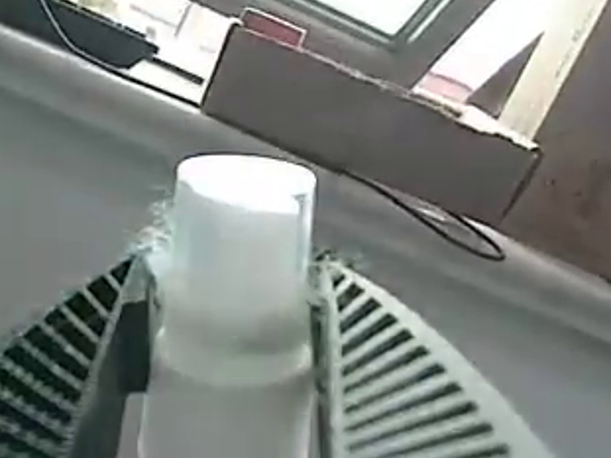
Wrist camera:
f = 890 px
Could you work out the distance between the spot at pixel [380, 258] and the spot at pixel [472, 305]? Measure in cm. Best guess: 7.1 cm.
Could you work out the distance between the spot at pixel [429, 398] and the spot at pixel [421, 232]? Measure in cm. Best guess: 42.9 cm.
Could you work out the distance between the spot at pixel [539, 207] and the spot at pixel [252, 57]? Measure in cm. Best guess: 22.7 cm.
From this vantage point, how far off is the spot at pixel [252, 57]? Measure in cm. Roughly 48.8 cm from the viewpoint.
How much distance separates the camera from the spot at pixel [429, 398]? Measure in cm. The camera is 10.4 cm from the spot at pixel [429, 398].
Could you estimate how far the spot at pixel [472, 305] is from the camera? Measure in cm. I'd say 57.9 cm.
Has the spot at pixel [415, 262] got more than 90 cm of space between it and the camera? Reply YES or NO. NO
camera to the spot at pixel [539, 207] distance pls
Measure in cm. Roughly 60.4 cm.
